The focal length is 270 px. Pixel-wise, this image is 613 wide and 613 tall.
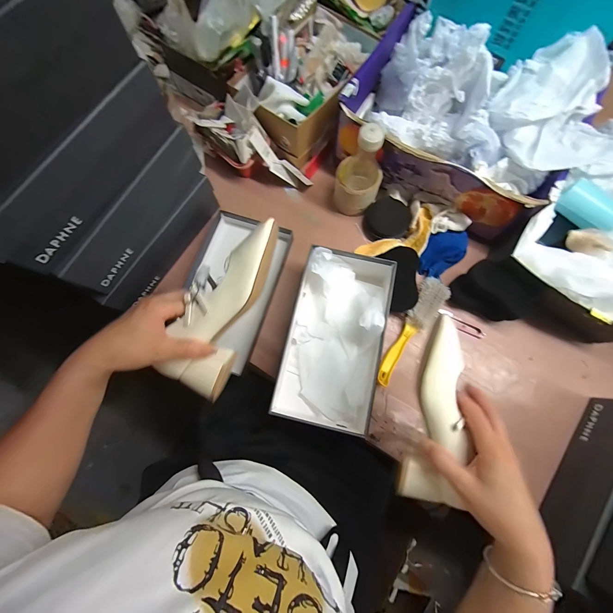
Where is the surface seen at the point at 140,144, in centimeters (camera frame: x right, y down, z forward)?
(-24.0, -23.3, 39.5)

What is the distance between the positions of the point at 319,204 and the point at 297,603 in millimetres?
608

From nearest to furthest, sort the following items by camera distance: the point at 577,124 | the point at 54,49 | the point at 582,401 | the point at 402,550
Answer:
the point at 54,49 < the point at 577,124 < the point at 582,401 < the point at 402,550

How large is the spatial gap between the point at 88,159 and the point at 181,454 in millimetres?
446

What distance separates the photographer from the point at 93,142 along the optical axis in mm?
342

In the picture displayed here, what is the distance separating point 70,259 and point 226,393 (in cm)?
31.0

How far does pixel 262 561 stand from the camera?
24.4 centimetres

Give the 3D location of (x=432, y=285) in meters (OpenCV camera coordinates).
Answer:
(0.246, -0.040, 0.531)

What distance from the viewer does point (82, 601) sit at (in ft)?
0.56

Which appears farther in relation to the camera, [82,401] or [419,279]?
[419,279]

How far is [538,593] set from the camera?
236mm

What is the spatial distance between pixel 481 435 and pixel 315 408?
0.887 ft

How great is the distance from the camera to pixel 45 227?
340 mm

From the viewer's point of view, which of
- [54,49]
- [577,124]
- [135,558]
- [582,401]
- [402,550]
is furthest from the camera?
[402,550]

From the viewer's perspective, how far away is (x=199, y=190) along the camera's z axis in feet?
1.74

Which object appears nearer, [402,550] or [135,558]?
[135,558]

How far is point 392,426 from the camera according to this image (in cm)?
49.4

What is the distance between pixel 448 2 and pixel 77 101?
0.65 meters

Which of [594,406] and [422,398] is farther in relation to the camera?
[594,406]

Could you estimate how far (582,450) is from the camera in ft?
1.51

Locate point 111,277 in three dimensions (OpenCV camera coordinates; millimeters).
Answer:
(-325, -49, 455)

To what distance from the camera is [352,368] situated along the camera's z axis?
0.49m

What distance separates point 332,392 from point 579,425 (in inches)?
17.48
